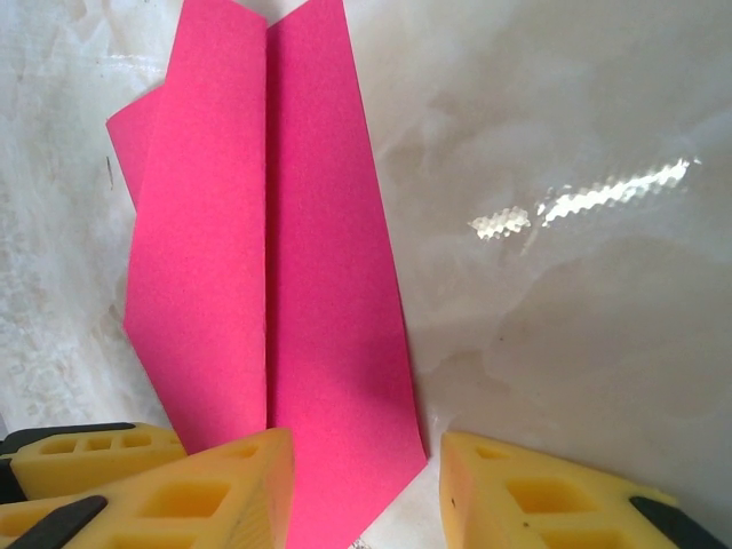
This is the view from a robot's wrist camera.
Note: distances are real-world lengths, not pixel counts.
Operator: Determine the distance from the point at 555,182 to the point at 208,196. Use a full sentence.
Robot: A string stretched from the point at 555,182 to the point at 208,196 would measure 3.3in.
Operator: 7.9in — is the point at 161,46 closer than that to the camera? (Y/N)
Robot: Y.
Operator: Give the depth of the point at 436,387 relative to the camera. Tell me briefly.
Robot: The depth of the point at 436,387 is 3.5in.
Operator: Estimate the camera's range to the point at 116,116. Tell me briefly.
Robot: The point at 116,116 sits 5.7in from the camera.
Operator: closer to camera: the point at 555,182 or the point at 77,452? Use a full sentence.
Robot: Measured from the camera, the closer of the point at 555,182 and the point at 77,452 is the point at 555,182.
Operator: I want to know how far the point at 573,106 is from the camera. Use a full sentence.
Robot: The point at 573,106 has a depth from the camera of 2.4in.
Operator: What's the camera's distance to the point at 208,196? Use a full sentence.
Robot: The camera sees the point at 208,196 at a depth of 4.4in.
